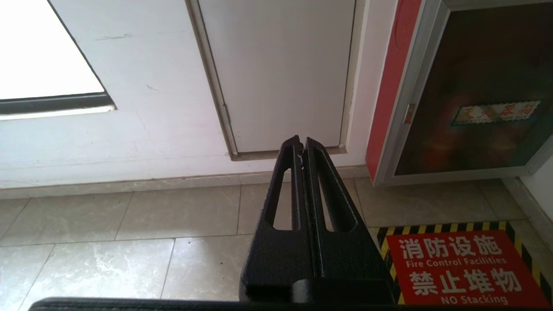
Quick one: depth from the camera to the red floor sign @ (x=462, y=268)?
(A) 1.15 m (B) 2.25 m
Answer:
(A) 1.15 m
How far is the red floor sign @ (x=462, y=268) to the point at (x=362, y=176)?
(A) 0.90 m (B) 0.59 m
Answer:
(B) 0.59 m
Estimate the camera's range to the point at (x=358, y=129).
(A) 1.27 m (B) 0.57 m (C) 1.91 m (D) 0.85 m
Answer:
(A) 1.27 m
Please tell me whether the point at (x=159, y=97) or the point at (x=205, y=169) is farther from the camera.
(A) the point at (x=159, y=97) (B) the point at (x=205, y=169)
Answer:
(B) the point at (x=205, y=169)
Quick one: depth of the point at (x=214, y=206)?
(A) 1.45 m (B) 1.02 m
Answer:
(A) 1.45 m
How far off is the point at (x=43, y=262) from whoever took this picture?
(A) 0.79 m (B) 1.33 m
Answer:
(B) 1.33 m
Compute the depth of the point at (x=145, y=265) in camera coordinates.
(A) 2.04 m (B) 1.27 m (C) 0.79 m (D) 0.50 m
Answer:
(B) 1.27 m
